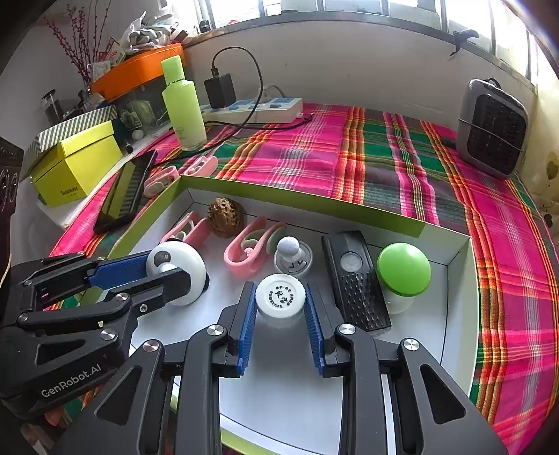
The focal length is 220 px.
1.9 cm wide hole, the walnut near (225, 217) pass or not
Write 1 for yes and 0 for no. 0
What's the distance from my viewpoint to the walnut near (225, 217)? ~14.9 cm.
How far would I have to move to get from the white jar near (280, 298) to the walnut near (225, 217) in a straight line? ~7.2 cm.
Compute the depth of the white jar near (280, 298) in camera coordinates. ~10.8 cm.
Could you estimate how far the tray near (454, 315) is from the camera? ~9.2 cm.
